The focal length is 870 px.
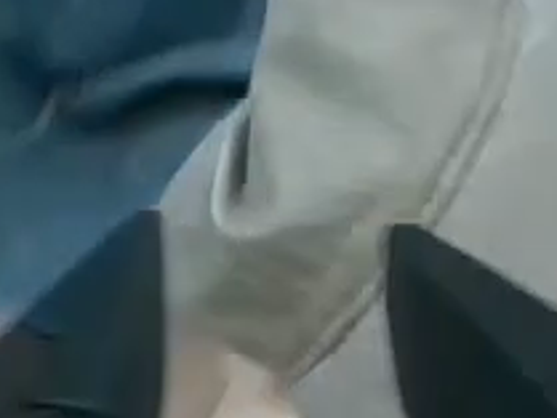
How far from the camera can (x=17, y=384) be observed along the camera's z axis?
0.064m

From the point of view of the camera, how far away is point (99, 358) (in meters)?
0.069

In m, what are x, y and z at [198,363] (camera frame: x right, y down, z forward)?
(-0.040, 0.075, 0.434)

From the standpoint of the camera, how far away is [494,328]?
0.264 ft

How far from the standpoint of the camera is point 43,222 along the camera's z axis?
0.370 meters

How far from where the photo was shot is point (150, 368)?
8.7 centimetres

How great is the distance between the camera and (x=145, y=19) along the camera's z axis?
1.141 ft

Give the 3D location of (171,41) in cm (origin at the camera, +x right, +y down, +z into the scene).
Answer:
(-4.5, -7.1, 35.6)

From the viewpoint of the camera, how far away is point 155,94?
0.348 m

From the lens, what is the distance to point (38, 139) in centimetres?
36.1

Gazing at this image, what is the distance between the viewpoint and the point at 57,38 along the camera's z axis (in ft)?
1.137
